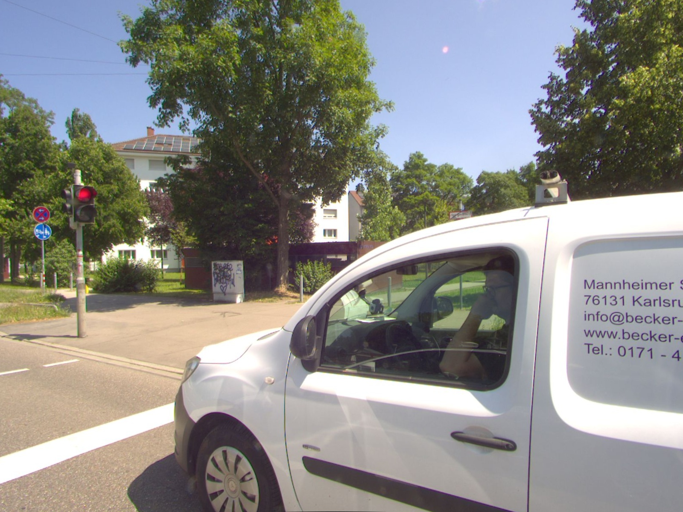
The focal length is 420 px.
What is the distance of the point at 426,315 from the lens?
3.36 metres

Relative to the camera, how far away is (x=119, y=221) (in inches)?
1138

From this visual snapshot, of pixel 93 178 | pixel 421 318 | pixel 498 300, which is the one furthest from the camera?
pixel 93 178

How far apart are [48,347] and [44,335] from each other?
1.32 m

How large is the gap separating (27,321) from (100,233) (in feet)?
75.3

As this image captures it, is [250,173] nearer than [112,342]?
No

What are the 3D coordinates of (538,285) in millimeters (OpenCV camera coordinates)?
(726, 105, 1563)

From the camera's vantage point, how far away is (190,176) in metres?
16.4

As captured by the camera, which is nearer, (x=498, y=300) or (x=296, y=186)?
(x=498, y=300)

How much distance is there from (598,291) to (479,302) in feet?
1.54

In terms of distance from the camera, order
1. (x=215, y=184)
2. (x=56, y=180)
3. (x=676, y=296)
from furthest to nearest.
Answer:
(x=56, y=180), (x=215, y=184), (x=676, y=296)

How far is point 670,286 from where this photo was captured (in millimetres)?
1409

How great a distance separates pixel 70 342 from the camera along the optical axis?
26.3ft

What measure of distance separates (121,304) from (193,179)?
5362 mm

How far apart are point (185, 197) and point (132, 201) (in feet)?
51.5

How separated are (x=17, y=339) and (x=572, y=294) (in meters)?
10.5

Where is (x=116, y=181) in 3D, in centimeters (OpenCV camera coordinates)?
(-1580, -502, 2915)

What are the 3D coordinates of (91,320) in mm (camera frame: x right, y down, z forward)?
(-6341, 1566, 10457)

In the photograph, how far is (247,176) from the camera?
50.7 feet

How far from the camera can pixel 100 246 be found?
2976 centimetres

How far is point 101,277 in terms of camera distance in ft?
63.0

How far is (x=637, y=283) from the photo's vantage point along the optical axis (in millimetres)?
1459

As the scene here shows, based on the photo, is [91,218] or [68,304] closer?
[91,218]
